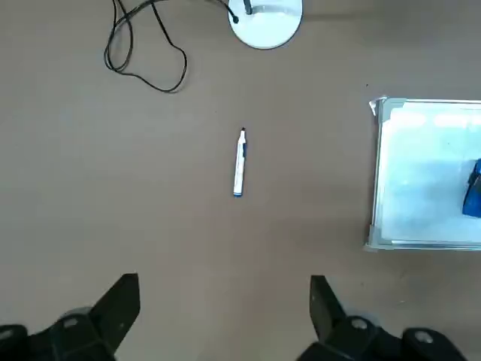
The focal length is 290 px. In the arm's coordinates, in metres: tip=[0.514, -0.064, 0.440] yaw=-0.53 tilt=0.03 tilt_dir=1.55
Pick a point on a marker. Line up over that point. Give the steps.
Marker: pixel (241, 143)
Going straight down, the gripper lands at: (245, 188)
Offset right in the image ≈ -0.006 m
Offset up in the image ≈ 0.091 m
Image right, in the arm's axes = (cos(yaw), sin(yaw)) = (cos(-0.53), sin(-0.53)) = (0.863, -0.506)
Image up, in the arm's axes = (-sin(yaw), cos(yaw)) = (0.506, 0.863)
Move = offset right * image right + offset up * image up = -0.006 * (0.863, -0.506) + 0.091 * (0.506, 0.863) = (0.041, 0.082) m
Target = tip + move = (0.514, -0.064) + (0.041, 0.082) = (0.555, 0.018) m
Length of the move = sqrt(0.041^2 + 0.082^2) = 0.092 m
Lined up to begin with (within 0.02 m)? 0.092 >= 0.02, so no
